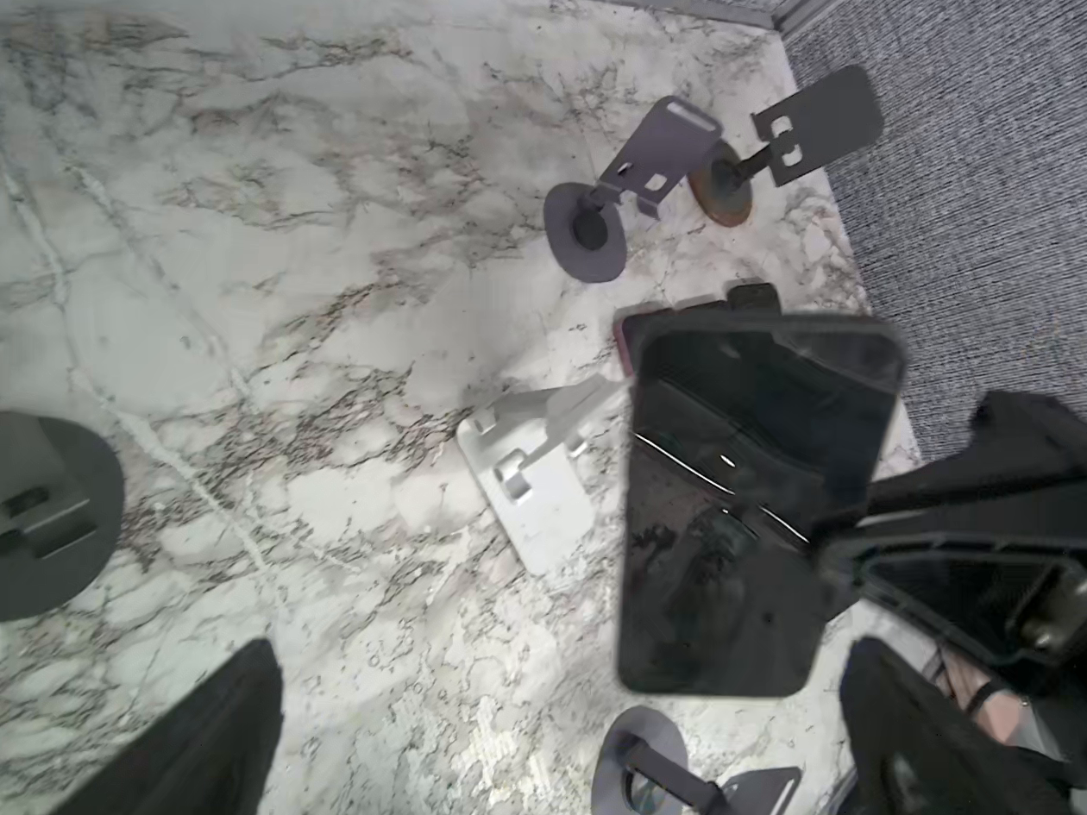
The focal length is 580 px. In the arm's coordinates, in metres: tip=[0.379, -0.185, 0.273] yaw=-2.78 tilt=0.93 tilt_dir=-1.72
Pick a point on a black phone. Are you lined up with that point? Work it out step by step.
Black phone: pixel (738, 494)
Spot straight below the gripper: (275, 586)
Error right in the picture ≈ 0.081 m
Error up in the picture ≈ 0.031 m
Picture right, in the arm's axes = (cos(yaw), sin(yaw)) = (cos(-2.78), sin(-2.78)) = (-0.935, -0.354)
Picture up, in the arm's axes = (-sin(yaw), cos(yaw)) = (0.354, -0.935)
Move = error right × picture right + error up × picture up = 0.081 × (-0.935, -0.354) + 0.031 × (0.354, -0.935) = (-0.065, -0.058) m
New position = tip + move = (0.379, -0.185) + (-0.065, -0.058) = (0.314, -0.243) m
Length of the move = √((-0.065)² + (-0.058)²) = 0.087 m
Lined up (within 0.02 m)? 0.087 ≥ 0.02, so no
